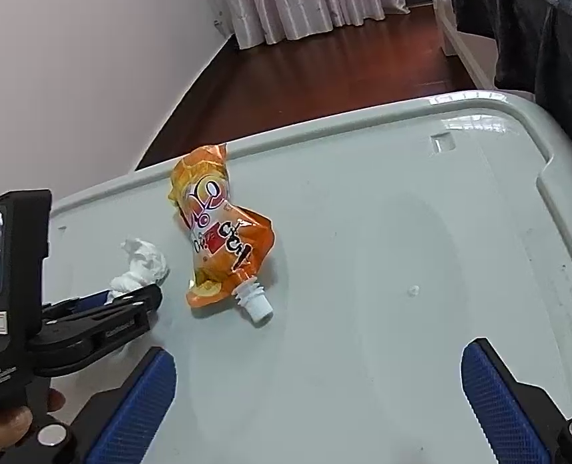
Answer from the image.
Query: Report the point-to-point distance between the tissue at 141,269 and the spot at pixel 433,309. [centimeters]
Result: 22.3 centimeters
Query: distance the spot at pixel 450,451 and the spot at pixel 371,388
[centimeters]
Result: 5.7 centimeters
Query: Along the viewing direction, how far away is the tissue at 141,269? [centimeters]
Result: 31.8 centimeters
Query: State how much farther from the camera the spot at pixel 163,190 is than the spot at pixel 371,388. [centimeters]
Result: 23.1 centimeters
